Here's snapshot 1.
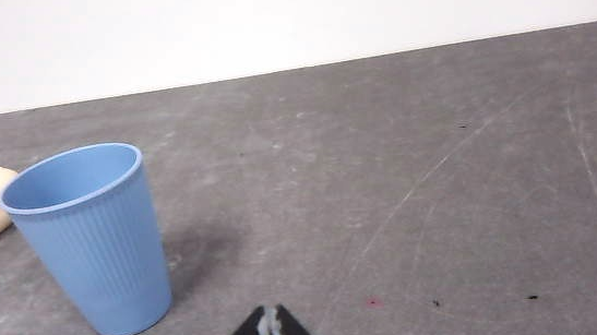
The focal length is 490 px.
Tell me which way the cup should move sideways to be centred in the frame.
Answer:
right
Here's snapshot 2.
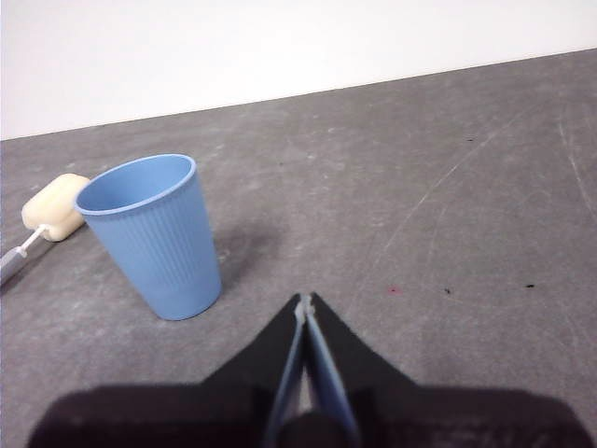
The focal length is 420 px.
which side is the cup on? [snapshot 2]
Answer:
left
